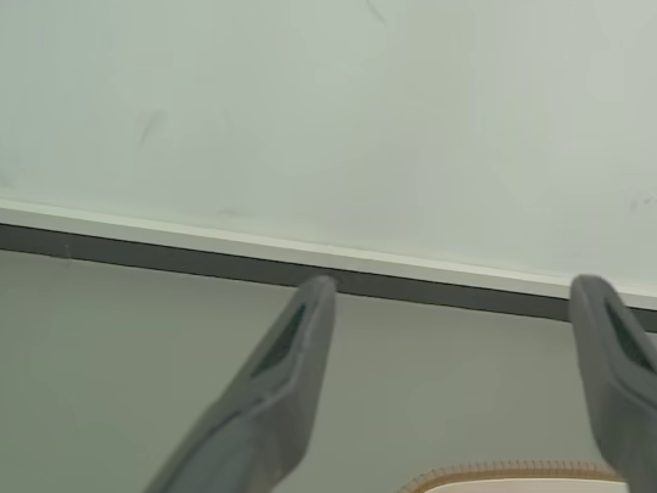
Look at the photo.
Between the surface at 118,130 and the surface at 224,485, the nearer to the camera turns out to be the surface at 224,485.
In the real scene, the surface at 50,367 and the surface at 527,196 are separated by 0.553 m, point to point.
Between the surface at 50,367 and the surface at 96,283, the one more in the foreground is the surface at 50,367.
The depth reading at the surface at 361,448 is 0.608 m.
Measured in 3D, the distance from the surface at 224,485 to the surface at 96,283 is 0.730 m.
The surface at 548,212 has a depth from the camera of 0.687 m.
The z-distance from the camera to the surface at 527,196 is 0.679 m.
